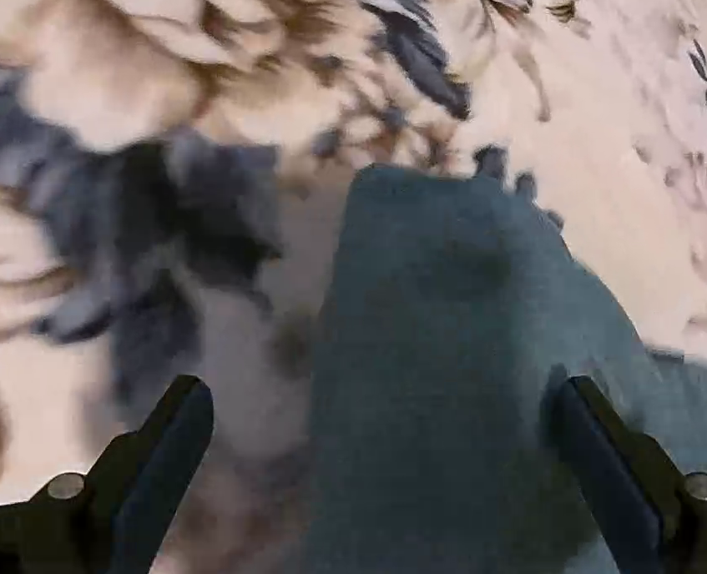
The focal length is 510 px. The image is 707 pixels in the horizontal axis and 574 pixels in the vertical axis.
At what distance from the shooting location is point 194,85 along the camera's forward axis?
17.1 centimetres

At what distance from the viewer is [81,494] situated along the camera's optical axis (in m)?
0.072

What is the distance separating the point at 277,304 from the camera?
7.09 inches

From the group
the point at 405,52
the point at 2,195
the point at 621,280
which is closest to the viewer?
the point at 2,195

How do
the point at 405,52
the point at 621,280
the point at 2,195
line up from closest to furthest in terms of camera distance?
the point at 2,195 < the point at 405,52 < the point at 621,280

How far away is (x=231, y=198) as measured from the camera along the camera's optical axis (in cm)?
17.5

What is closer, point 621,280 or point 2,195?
point 2,195

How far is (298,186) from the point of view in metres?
0.185

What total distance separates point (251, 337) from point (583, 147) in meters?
0.190

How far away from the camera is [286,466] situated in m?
0.176

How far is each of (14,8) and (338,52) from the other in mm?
138

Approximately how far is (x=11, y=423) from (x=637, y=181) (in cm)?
31.8

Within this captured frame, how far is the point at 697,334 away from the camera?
0.266 metres

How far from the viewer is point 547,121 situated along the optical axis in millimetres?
232

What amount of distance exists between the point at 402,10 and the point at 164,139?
4.86 inches

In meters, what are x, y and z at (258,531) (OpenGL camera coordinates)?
(-0.035, -0.090, -0.170)

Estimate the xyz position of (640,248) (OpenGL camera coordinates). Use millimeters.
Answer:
(159, 19, -251)

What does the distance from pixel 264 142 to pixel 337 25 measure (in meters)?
0.064

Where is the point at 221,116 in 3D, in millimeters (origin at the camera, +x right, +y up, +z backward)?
(-49, 61, -174)

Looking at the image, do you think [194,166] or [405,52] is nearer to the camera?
[194,166]

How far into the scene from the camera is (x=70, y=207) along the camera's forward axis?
0.502 ft

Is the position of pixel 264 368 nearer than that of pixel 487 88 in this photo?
Yes

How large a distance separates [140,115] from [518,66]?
17.9 cm
